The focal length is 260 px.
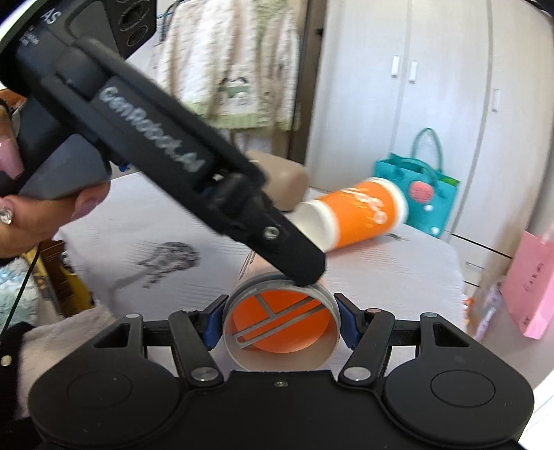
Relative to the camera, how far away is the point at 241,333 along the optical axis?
0.118 metres

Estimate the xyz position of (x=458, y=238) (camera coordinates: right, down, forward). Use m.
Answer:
(0.730, -0.010, 0.870)

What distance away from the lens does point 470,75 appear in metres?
0.592

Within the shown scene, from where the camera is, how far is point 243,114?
790 mm

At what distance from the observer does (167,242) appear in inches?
11.40

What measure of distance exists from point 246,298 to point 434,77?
102.1 centimetres

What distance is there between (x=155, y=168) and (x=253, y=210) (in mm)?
36

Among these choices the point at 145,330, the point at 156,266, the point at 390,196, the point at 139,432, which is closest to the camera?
the point at 139,432

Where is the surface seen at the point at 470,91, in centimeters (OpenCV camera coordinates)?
(69.3, -54.5, 62.0)

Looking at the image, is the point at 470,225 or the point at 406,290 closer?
the point at 406,290

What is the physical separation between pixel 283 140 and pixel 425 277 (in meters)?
1.018

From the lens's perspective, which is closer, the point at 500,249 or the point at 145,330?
the point at 145,330

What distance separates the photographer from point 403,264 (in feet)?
1.037

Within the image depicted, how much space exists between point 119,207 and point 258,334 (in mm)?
352

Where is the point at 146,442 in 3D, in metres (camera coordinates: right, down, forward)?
(-0.024, 0.037, 0.031)

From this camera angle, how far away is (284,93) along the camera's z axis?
0.922 metres

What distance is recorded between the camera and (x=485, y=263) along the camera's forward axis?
2.740 feet

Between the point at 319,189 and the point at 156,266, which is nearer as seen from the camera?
the point at 156,266

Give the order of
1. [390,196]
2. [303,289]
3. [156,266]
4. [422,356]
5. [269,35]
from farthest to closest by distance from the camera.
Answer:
[269,35], [390,196], [156,266], [303,289], [422,356]

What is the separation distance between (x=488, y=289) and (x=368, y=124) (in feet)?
2.825

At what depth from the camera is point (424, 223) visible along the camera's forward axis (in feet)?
2.445

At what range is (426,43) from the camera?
24.43 inches

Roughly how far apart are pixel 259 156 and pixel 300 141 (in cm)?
82.2
